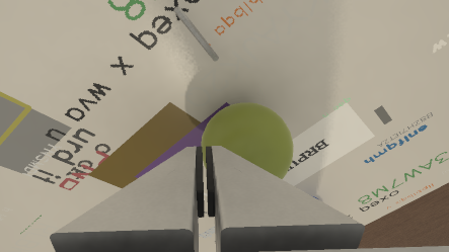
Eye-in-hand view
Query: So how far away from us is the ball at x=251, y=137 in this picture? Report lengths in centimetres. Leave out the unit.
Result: 20.1
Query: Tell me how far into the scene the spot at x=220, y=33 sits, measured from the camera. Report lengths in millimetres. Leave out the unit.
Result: 201
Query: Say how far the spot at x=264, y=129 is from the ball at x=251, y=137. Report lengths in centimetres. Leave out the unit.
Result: 1.1
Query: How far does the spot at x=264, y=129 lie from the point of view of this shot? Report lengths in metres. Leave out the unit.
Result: 0.204
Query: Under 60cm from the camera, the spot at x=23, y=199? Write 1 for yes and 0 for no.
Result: 1
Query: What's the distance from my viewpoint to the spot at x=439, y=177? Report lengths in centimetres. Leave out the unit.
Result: 41.0
